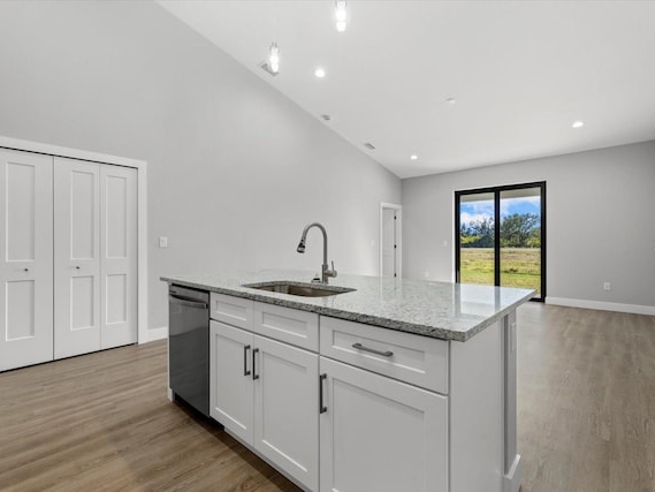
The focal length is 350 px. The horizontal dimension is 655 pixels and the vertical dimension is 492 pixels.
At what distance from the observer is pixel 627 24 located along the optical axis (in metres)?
3.07

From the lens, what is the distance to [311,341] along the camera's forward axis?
139 centimetres

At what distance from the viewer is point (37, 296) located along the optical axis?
10.5ft

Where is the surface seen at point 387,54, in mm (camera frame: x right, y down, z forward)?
(679, -2164, 3973)

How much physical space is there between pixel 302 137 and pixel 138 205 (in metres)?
2.83

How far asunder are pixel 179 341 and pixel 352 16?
341 cm

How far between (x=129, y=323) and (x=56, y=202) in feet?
4.55

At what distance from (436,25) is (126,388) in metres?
4.22

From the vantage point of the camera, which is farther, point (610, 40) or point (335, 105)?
point (335, 105)

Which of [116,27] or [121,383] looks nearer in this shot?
[121,383]

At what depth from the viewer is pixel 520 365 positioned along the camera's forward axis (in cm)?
311

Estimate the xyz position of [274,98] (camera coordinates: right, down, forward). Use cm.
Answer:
(-79, -219, 523)

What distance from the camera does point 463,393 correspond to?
1.08 m

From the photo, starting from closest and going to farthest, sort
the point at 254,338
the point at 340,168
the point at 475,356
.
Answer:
the point at 475,356
the point at 254,338
the point at 340,168

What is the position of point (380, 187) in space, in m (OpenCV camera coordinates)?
(1.12, -1.24, 7.41)

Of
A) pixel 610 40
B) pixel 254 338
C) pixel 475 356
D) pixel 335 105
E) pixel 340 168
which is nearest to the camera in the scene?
pixel 475 356

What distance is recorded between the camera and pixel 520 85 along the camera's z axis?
13.4 feet

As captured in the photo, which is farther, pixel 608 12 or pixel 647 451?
pixel 608 12

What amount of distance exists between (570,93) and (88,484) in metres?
5.48

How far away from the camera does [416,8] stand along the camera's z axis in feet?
10.8

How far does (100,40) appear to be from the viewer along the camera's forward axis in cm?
354

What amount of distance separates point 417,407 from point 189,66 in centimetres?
453

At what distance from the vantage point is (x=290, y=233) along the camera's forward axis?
550 centimetres
